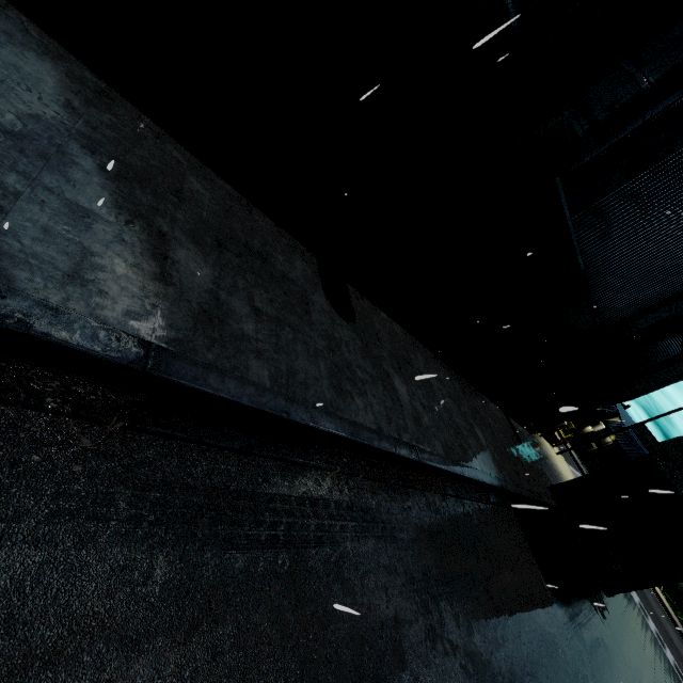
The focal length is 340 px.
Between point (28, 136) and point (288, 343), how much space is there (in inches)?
135

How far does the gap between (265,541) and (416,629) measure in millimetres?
2610

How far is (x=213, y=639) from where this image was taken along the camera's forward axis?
2.54 m

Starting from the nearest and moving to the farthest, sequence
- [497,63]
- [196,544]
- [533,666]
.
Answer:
[196,544], [497,63], [533,666]

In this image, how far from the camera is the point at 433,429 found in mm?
7828

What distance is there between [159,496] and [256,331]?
2247 mm

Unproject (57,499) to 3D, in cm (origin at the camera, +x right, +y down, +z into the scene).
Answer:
(-188, 105, 226)

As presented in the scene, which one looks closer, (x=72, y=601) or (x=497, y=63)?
(x=72, y=601)

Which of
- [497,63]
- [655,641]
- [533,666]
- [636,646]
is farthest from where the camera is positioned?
[655,641]

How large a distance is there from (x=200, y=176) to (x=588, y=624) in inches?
615

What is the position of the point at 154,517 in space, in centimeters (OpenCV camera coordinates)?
(-146, 137, 266)

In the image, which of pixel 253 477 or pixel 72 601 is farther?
pixel 253 477

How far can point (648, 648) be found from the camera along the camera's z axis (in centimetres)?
1590

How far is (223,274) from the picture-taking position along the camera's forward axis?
4.57m

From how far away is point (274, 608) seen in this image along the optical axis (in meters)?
3.03

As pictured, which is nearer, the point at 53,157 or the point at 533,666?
the point at 53,157

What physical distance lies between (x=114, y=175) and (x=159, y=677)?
464cm

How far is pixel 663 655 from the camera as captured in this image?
18109mm

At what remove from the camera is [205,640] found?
8.20ft

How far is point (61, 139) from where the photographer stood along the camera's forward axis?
357 centimetres

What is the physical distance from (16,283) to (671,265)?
607 inches

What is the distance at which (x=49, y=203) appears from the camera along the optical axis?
3068 millimetres

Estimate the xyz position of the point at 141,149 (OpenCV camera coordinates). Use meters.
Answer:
(-2.69, -2.57, 4.59)
